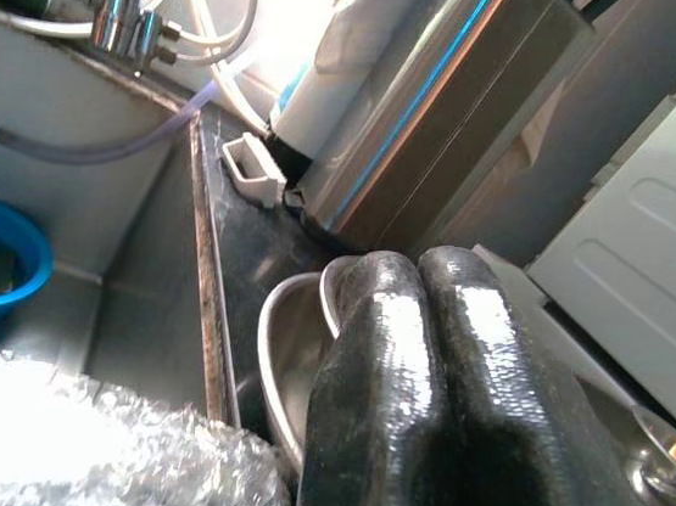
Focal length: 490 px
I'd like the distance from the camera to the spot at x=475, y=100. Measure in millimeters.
Approx. 346 mm.
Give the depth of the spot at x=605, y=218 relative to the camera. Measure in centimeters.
Approx. 52.3 cm.
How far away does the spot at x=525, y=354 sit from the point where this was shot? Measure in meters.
Approx. 0.061 m.
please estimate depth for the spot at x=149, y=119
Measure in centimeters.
Approx. 46.8 cm.
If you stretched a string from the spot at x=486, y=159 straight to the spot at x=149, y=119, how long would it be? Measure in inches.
Approx. 12.3 in.
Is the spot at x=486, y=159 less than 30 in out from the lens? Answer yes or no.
Yes.
